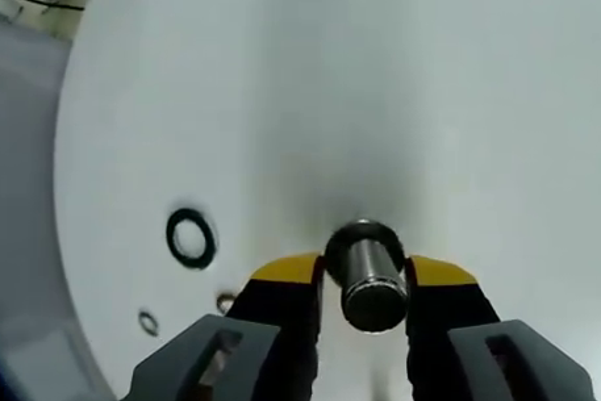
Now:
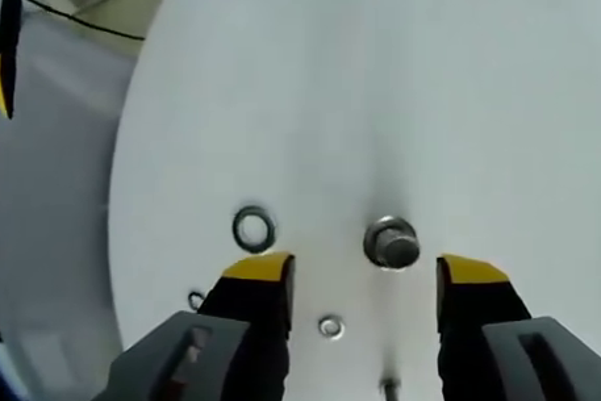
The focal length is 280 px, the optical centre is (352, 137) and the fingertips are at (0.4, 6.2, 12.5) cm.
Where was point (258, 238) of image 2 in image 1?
[195, 248]
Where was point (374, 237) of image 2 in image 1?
[343, 247]
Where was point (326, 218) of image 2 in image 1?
[279, 223]
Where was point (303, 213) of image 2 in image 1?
[252, 218]
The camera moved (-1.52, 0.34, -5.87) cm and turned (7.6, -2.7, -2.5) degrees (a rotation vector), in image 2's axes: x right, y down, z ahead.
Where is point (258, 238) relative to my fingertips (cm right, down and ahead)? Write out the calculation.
Match in image 1: (195, 248)
Lens distortion: too large to triangulate
Estimated depth ≈ 18.5 cm
Right of the camera ≈ -6.8 cm
Down from the camera ≈ 7.3 cm
From the fingertips = (right, down, depth) - fingertips = (-6.8, 7.3, 18.5) - (0.4, 6.2, 12.5) = (-7.2, 1.1, 6.0) cm
Between the fingers? no
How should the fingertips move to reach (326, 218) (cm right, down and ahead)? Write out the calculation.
Match in image 1: (279, 223)
Lens distortion: small
With the camera's turn undone = (279, 223) rotated by (-7.6, 2.7, 2.5) degrees = (285, 261)
Disparity in y = 261 - 218 = 43 px
Pixels from centre = 261 - 137 = 124 px
Depth = (focal length * move down - pixels from centre * move ahead) / disparity = (280 * 0.34 - 124 * (-5.87)) / 43 = (95.2 - (-727.88)) / 43 = 823.08 / 43 = 19.1 cm
Right of the camera ≈ -1.8 cm
Down from the camera ≈ 5.8 cm
From the fingertips = (right, down, depth) - fingertips = (-1.8, 5.8, 19.1) - (0.4, 6.2, 12.5) = (-2.2, -0.4, 6.6) cm
Between the fingers? no
